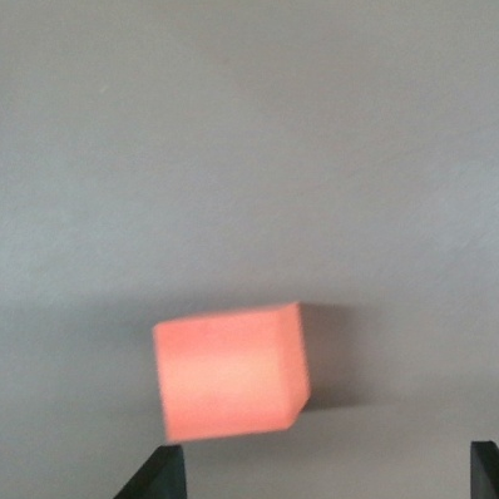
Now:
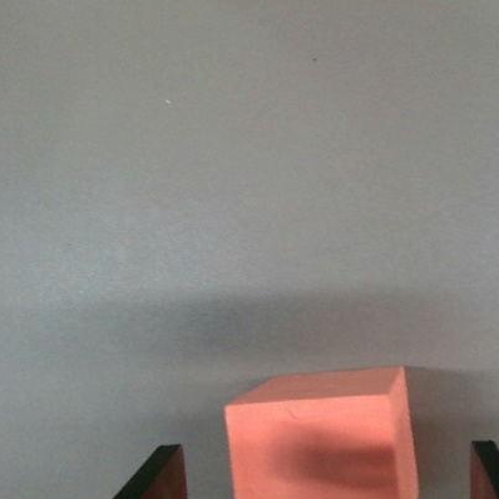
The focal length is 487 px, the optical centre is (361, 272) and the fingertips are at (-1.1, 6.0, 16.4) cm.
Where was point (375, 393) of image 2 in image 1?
[269, 311]
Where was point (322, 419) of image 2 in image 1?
[228, 329]
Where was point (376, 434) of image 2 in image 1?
[268, 340]
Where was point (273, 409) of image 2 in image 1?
[192, 325]
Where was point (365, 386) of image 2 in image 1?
[263, 311]
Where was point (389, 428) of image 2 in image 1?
[277, 335]
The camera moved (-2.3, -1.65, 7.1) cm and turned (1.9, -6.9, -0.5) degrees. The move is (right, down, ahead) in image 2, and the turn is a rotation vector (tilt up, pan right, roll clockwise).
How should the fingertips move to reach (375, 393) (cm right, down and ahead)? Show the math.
Match in image 1: (269, 311)
Lens distortion: small
With the camera's turn undone = (269, 311) rotated by (-1.9, 6.9, 0.5) degrees = (328, 326)
Parallax in y = 326 - 393 = -67 px
Pixels from centre = 326 - 272 = 54 px
Depth = (focal length × move down - pixels from centre × move ahead) / parallax = (487 × (-1.65) - 54 × 7.1) / (-67) = (-803.55 - 383.4) / (-67) = -1186.95 / (-67) = 17.7 cm
Right of the camera = (x - centre x) × depth / focal length = (375 - 361) × 17.7 / 487 = 0.5 cm
Down from the camera = (y - centre y) × depth / focal length = (393 - 272) × 17.7 / 487 = 4.4 cm
Offset = (right, down, depth) - fingertips = (0.5, 4.4, 17.7) - (-1.1, 6.0, 16.4) = (1.6, -1.6, 1.3) cm
Is that point where the fingertips would close? no
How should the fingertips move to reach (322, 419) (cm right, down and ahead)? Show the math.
Match in image 1: (228, 329)
Lens distortion: small
With the camera's turn undone = (228, 329) rotated by (-1.9, 6.9, 0.5) degrees = (288, 343)
Parallax in y = 343 - 419 = -76 px
Pixels from centre = 343 - 272 = 71 px
Depth = (focal length × move down - pixels from centre × move ahead) / parallax = (487 × (-1.65) - 71 × 7.1) / (-76) = (-803.55 - 504.1) / (-76) = -1307.65 / (-76) = 17.2 cm
Right of the camera = (x - centre x) × depth / focal length = (322 - 361) × 17.2 / 487 = -1.4 cm
Down from the camera = (y - centre y) × depth / focal length = (419 - 272) × 17.2 / 487 = 5.2 cm
Offset = (right, down, depth) - fingertips = (-1.4, 5.2, 17.2) - (-1.1, 6.0, 16.4) = (-0.3, -0.8, 0.8) cm
Is that point where the fingertips would close? maybe
